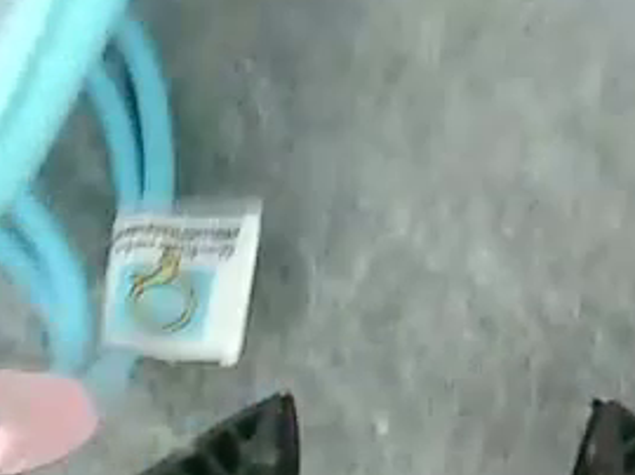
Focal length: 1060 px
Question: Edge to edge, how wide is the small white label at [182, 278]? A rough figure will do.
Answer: ~29 mm

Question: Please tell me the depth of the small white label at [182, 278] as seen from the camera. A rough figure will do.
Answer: ~215 mm

